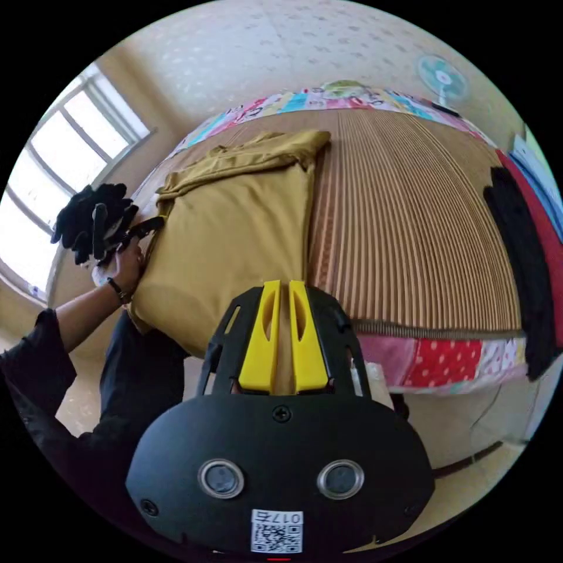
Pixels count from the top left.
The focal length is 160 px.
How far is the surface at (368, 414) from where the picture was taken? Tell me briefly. It's 4.1 centimeters away.
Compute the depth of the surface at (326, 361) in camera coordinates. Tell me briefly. 6.6 centimeters or so.
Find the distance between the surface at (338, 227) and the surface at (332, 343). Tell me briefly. It comes to 16.7 centimeters.
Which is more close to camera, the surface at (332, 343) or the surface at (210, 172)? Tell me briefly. The surface at (332, 343), it seems.
